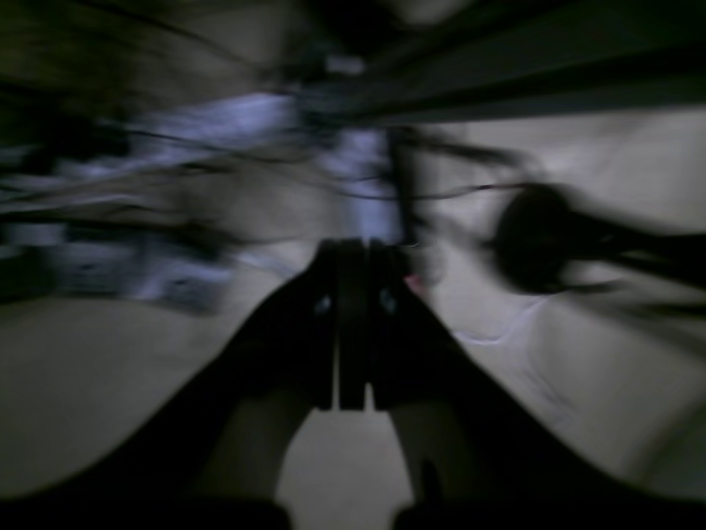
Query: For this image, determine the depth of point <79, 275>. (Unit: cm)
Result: Approximately 54.5 cm
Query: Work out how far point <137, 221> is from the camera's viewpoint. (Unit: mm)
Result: Approximately 540 mm
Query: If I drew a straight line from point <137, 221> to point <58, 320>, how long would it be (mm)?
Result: Approximately 191 mm
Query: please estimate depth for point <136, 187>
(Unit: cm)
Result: Approximately 52.5 cm
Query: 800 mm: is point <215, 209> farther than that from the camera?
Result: No
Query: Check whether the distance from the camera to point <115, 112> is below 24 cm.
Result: No
